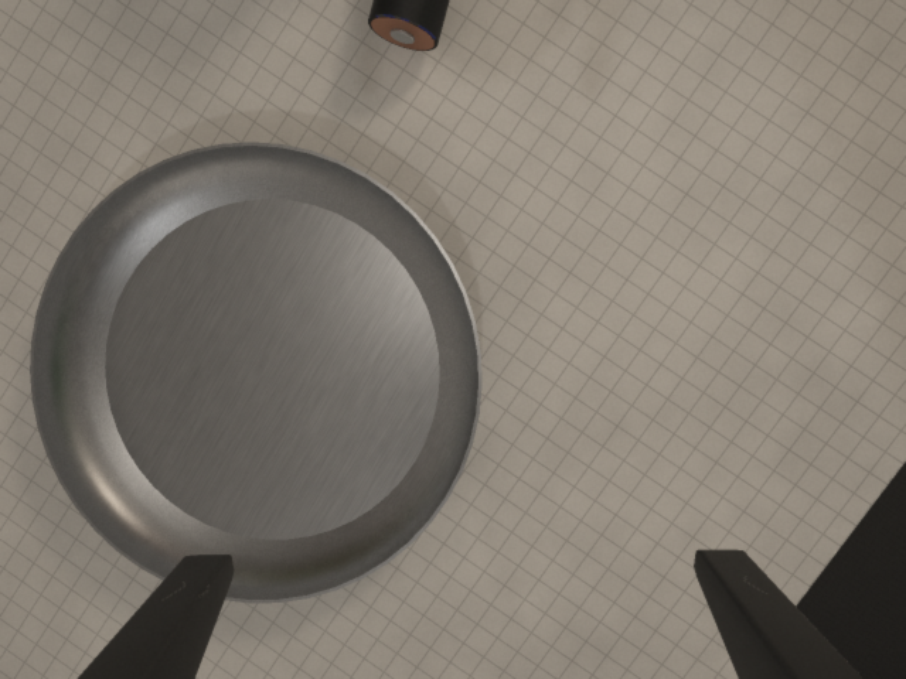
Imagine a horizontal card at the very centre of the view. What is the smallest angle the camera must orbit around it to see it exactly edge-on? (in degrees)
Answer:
85 deg
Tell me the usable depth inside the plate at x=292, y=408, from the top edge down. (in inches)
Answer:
0.7 inches
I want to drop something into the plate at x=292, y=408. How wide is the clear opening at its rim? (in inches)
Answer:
6.5 inches
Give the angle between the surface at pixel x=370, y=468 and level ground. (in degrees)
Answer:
0 deg
